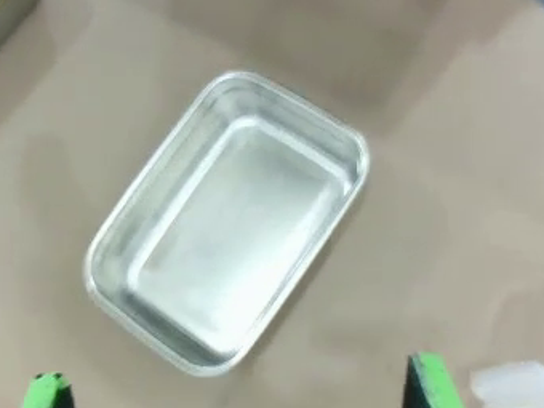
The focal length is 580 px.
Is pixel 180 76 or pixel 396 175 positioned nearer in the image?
pixel 396 175

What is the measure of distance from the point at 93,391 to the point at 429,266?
263 millimetres

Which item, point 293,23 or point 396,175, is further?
point 293,23

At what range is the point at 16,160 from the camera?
1.526 feet

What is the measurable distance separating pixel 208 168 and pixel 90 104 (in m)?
0.122

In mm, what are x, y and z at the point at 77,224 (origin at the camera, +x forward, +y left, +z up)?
(443, 153, -15)

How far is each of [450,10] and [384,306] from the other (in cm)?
24.8

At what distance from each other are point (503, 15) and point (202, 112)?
0.864 ft

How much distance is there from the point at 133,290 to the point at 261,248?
101mm

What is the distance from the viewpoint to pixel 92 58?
48.2 centimetres

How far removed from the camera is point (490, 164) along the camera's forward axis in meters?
0.416

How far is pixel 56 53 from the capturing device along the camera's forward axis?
19.24 inches

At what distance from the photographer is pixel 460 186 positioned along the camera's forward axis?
415 millimetres

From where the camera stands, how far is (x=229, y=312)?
410 millimetres

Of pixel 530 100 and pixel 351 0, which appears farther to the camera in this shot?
pixel 351 0

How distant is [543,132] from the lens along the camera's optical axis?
1.371ft

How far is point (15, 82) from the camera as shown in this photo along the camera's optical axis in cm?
48.7

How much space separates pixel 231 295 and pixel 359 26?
237mm

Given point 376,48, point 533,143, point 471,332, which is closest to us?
point 471,332

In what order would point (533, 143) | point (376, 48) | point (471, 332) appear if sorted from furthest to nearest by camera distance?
point (376, 48) > point (533, 143) > point (471, 332)

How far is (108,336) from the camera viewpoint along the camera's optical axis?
0.417 meters

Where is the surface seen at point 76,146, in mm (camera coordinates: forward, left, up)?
(461, 160, 49)

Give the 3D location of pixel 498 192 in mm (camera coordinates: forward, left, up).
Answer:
(410, -167, 10)
